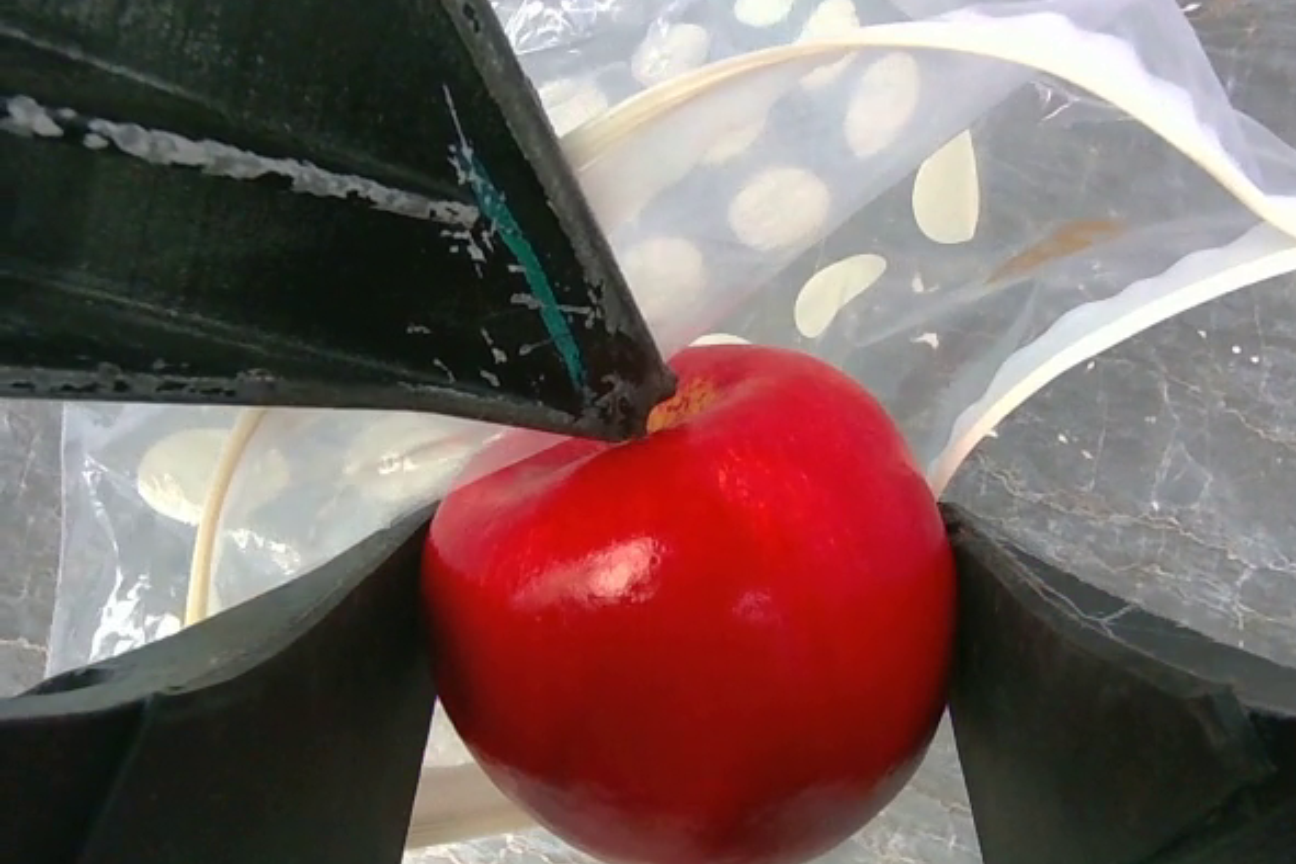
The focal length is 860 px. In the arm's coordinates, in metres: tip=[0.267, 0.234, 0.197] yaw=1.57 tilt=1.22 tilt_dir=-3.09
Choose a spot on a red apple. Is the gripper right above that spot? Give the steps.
Red apple: pixel (694, 621)
Where the gripper would land: (691, 513)
Gap right in the picture ≈ 0.008 m
Gap up in the picture ≈ -0.023 m
Picture right, in the arm's axes = (cos(yaw), sin(yaw)) = (cos(1.57), sin(1.57)) = (0.001, 1.000)
Picture up, in the arm's axes = (-sin(yaw), cos(yaw)) = (-1.000, 0.001)
Move = gap right × picture right + gap up × picture up = 0.008 × (0.001, 1.000) + (-0.023) × (-1.000, 0.001) = (0.023, 0.008) m
Goal = tip + move = (0.267, 0.234) + (0.023, 0.008) = (0.290, 0.242) m
Distance to move = √(0.023² + 0.008²) = 0.024 m
Lined up (within 0.02 m)? 0.024 ≥ 0.02, so no
